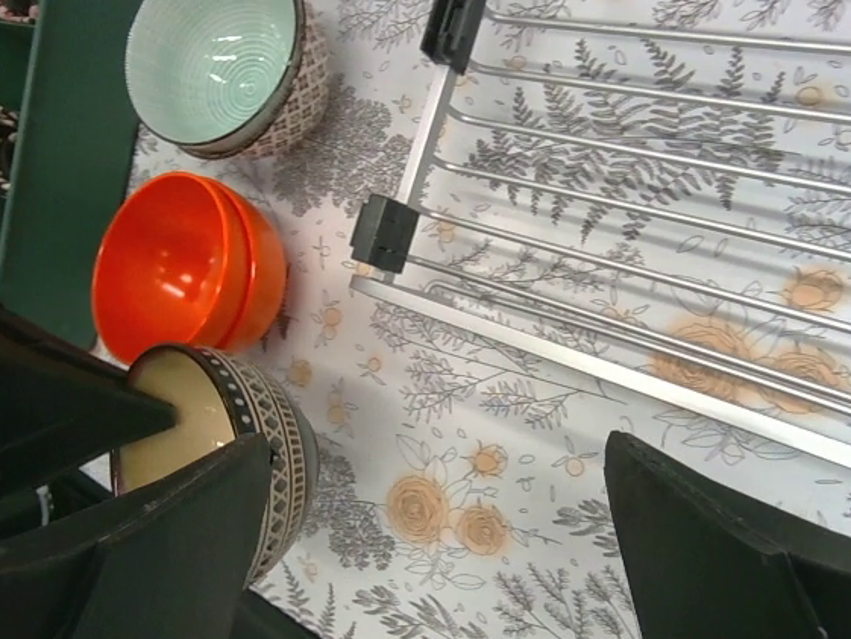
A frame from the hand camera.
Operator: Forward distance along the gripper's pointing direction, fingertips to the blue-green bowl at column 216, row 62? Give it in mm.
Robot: approximately 284mm
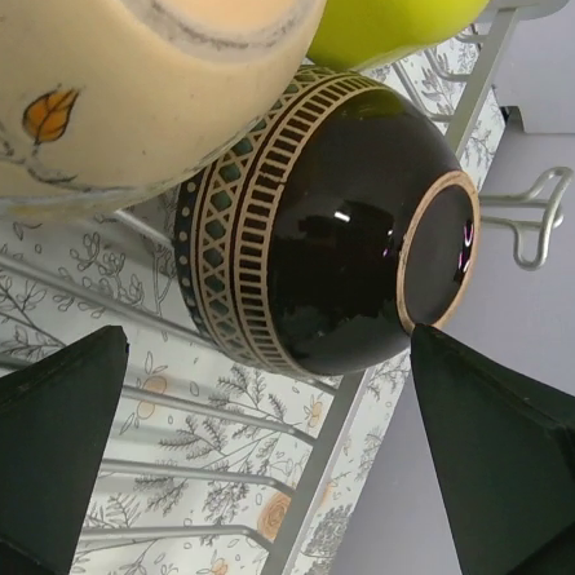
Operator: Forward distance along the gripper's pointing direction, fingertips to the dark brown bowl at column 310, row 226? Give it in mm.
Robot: approximately 15mm
